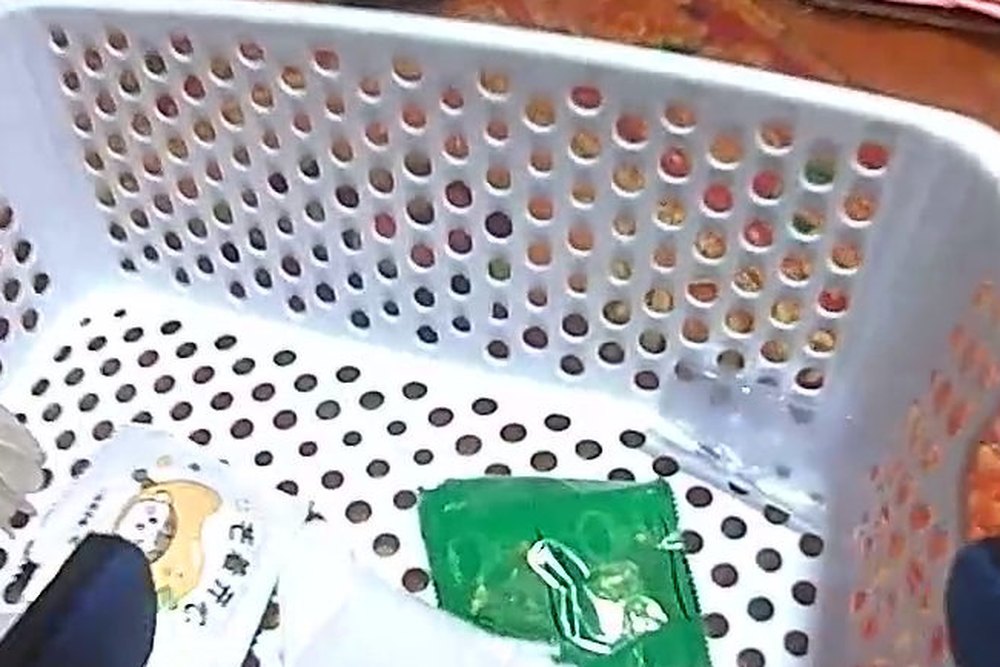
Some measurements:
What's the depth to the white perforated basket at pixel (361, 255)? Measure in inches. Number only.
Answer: 11.0
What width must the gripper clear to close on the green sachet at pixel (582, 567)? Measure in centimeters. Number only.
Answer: 6.6
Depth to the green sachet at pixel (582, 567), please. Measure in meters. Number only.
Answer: 0.236
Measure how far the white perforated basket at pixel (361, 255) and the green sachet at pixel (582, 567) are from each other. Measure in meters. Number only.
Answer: 0.112
